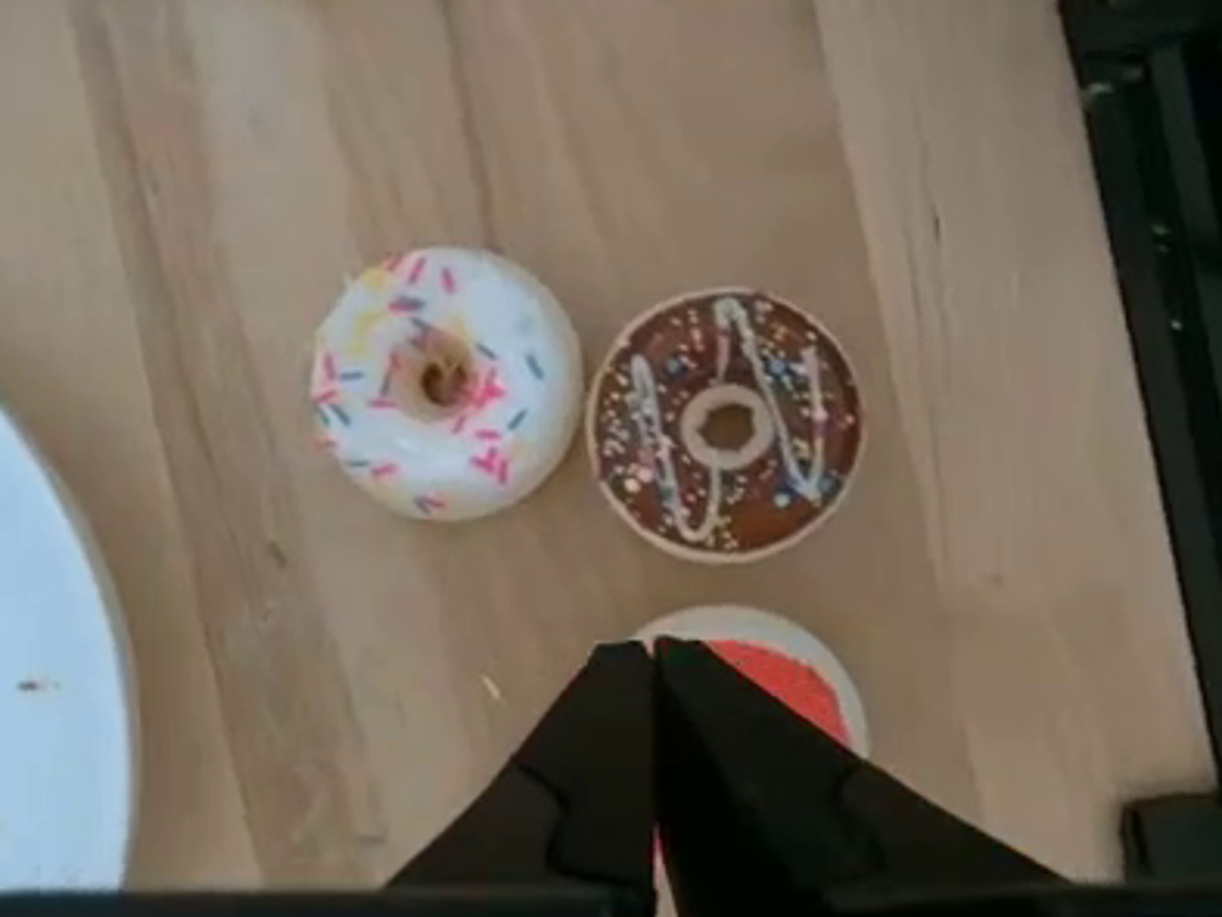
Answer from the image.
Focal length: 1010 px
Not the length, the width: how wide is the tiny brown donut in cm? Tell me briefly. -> Around 4.7 centimeters, I'd say.
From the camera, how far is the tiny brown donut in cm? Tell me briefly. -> The tiny brown donut sits about 17.6 centimeters away.
